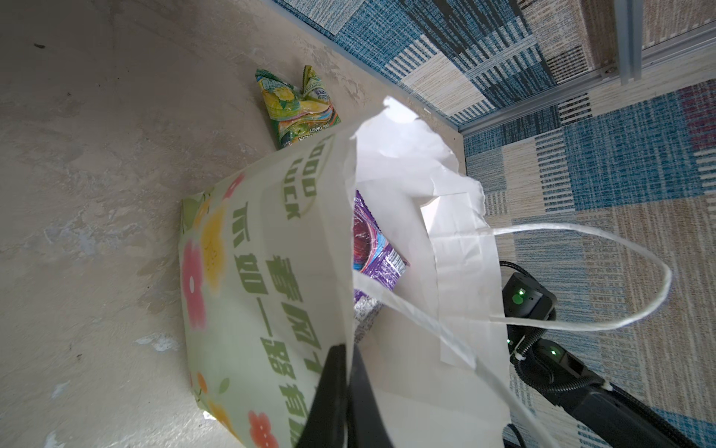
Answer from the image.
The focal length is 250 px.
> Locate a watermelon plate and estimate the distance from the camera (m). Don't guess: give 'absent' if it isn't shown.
absent
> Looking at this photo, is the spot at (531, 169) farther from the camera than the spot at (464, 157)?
no
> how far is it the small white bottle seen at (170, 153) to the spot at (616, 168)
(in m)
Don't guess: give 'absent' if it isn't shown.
absent
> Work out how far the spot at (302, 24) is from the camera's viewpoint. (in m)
0.449 m
